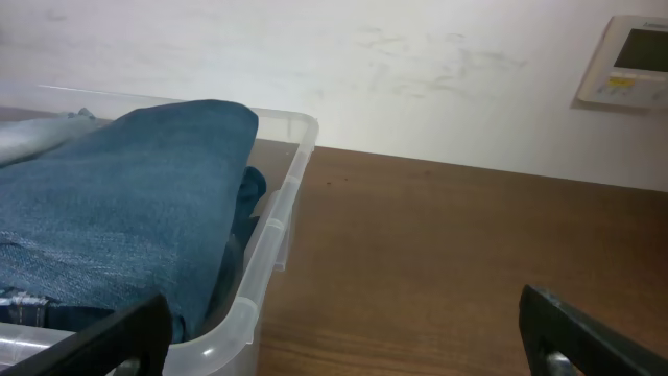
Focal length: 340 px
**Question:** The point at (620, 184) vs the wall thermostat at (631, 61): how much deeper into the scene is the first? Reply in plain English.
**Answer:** 102 mm.

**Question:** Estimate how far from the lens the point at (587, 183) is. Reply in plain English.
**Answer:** Its depth is about 593 mm.

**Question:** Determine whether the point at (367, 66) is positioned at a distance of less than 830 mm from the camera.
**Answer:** yep

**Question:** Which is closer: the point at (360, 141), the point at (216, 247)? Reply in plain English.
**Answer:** Should be the point at (216, 247).

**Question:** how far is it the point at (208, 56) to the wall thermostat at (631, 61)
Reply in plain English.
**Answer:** It comes to 654 mm.

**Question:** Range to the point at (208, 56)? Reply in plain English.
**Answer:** It's 578 mm away.

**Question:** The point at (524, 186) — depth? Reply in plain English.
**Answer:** Roughly 562 mm.

